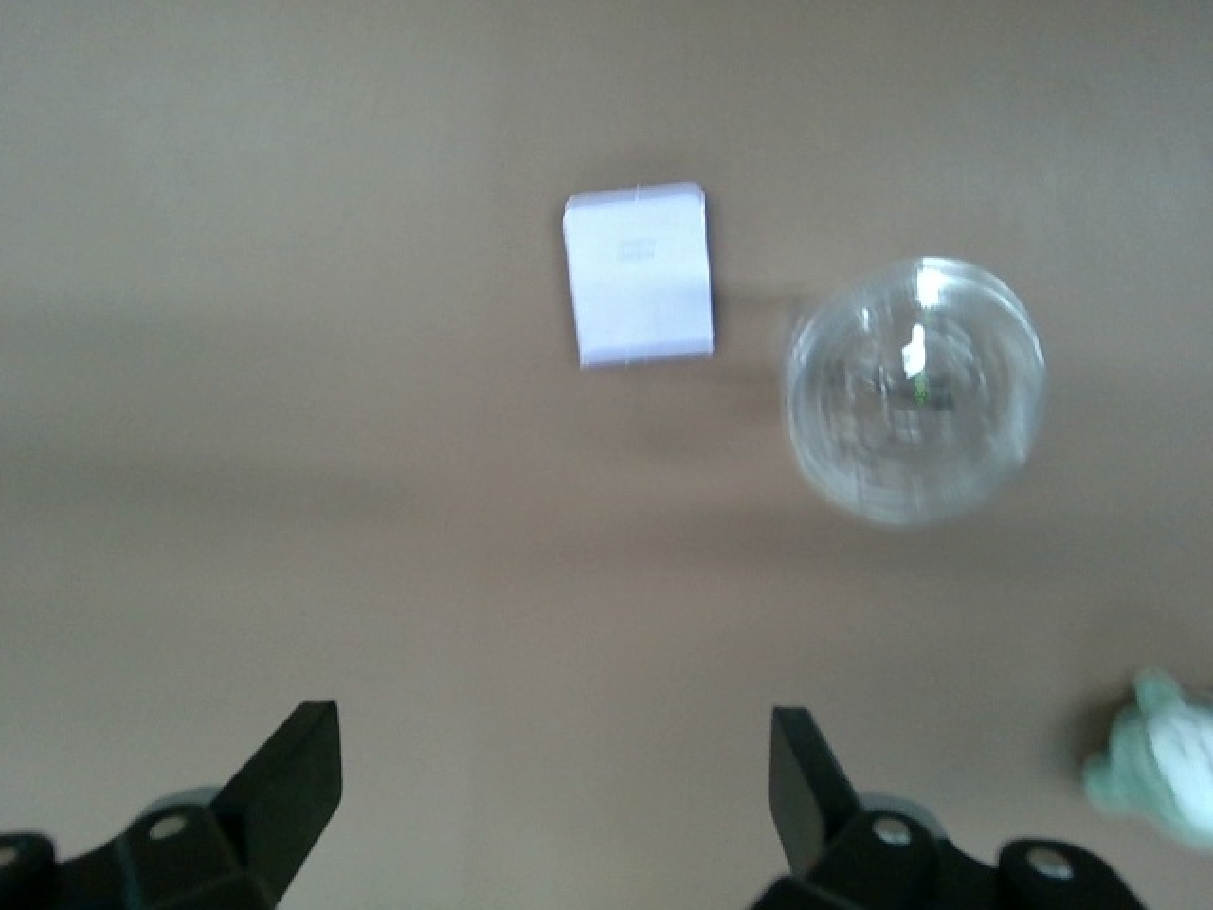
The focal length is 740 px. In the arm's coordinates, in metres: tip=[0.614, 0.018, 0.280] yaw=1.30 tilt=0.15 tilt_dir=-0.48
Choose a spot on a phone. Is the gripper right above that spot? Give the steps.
Phone: at (641, 277)
Going straight down, the gripper lands at: (602, 432)
Offset right in the image ~ 0.023 m
Offset up in the image ~ 0.089 m
Image right, in the arm's axes = (cos(yaw), sin(yaw)) = (cos(1.30), sin(1.30)) = (0.267, 0.964)
Image up, in the arm's axes = (-sin(yaw), cos(yaw)) = (-0.964, 0.267)
Move = offset right * image right + offset up * image up = 0.023 * (0.267, 0.964) + 0.089 * (-0.964, 0.267) = (-0.080, 0.046) m
Goal = tip + move = (0.614, 0.018) + (-0.080, 0.046) = (0.534, 0.064) m
Distance to move = sqrt((-0.080)**2 + 0.046**2) = 0.092 m
Lined up (within 0.02 m)? 0.092 >= 0.02, so no
